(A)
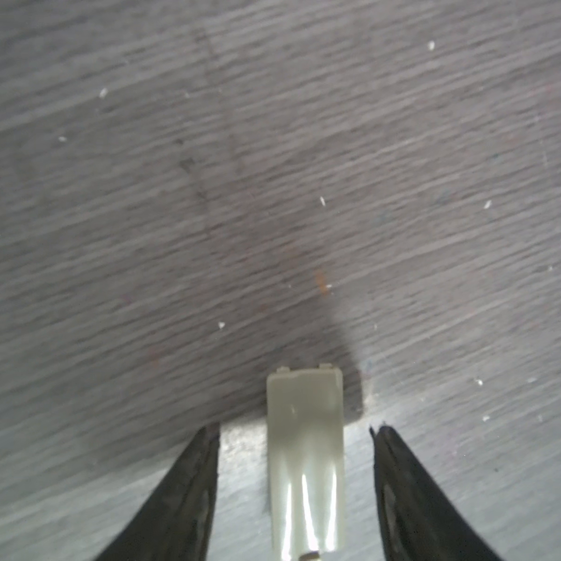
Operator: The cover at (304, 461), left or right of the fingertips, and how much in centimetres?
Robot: To line the gripper up with the cover at (304, 461), it needs to move 0.4 centimeters right.
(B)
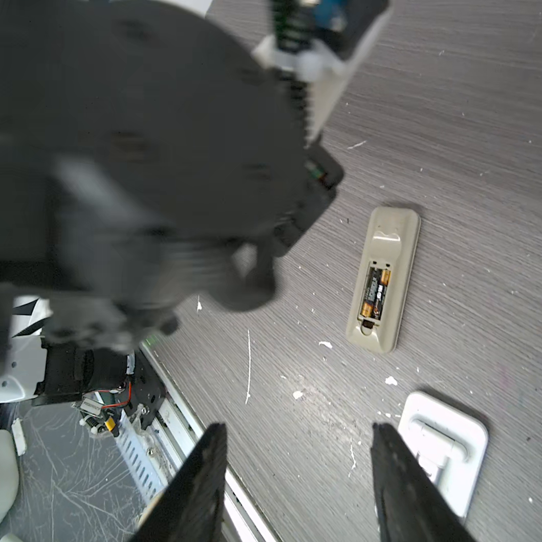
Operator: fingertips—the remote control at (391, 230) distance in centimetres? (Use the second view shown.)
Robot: The gap from the gripper tips to the remote control at (391, 230) is around 26.6 centimeters.
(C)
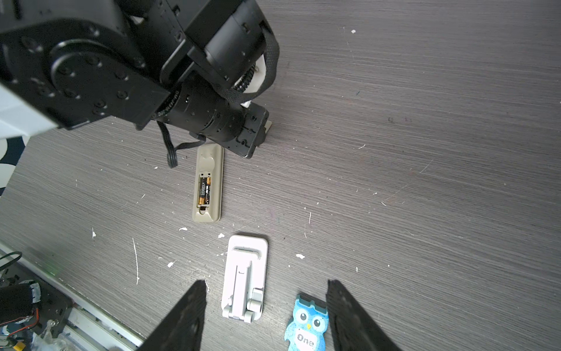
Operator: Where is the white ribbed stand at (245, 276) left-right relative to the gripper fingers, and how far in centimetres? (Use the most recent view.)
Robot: The side offset from the fingertips to the white ribbed stand at (245, 276) works out to 3.1 centimeters left.
